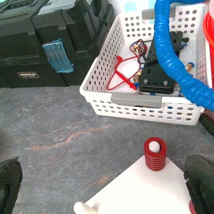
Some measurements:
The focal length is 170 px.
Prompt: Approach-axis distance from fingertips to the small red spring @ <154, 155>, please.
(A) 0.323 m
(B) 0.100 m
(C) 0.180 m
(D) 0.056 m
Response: B

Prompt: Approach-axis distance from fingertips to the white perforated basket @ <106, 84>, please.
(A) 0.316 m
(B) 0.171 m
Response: A

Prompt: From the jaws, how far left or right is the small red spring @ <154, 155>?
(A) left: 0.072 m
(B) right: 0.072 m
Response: B

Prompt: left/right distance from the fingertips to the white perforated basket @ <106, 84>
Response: right: 0.017 m

